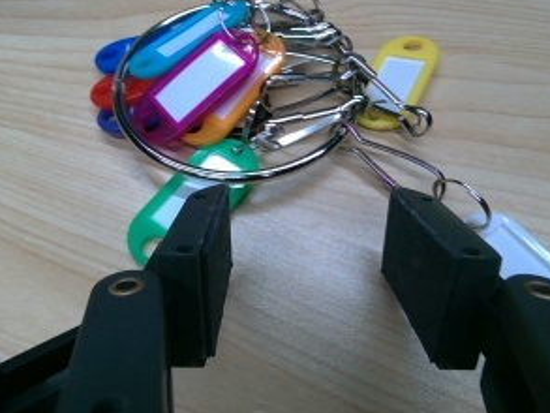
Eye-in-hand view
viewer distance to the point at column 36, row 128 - 14.3 cm
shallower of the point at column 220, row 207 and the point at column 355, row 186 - The point at column 220, row 207
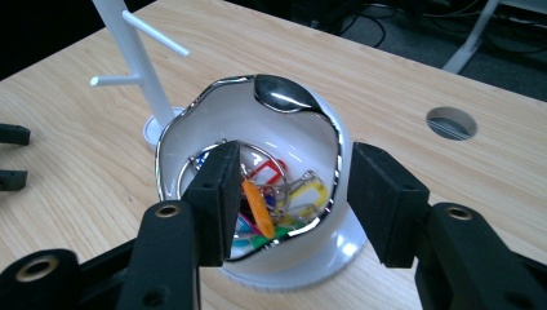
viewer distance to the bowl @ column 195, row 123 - 22.0 cm
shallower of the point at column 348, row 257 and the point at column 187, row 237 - The point at column 187, row 237
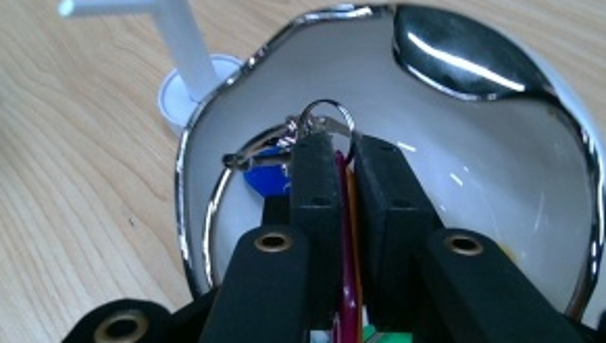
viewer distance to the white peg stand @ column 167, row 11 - 20.9 cm
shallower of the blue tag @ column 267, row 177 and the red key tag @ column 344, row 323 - The red key tag
